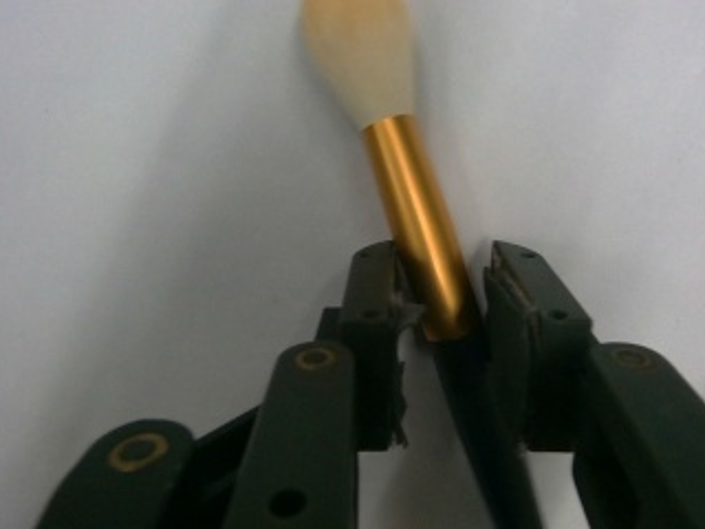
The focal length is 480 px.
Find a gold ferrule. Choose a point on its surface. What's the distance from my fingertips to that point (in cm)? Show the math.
Where the fingertips would meet: at (438, 292), depth ≈ 11.2 cm
Gold ferrule: at (408, 190), depth ≈ 8.7 cm
Forward = object depth - fingertip depth = 8.7 - 11.2 = -2.5 cm
Right of the fingertips ≈ -0.7 cm
Down from the fingertips ≈ -2.0 cm
Straight-line distance = √(forward² + right² + down²) = √((-2.5)² + (-0.7)² + (-2.0)²) = 3.3 cm
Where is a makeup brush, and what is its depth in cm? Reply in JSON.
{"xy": [358, 29], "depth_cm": 9.9}
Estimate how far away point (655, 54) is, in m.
0.10
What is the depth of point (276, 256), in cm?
10.9
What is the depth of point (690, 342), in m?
0.11
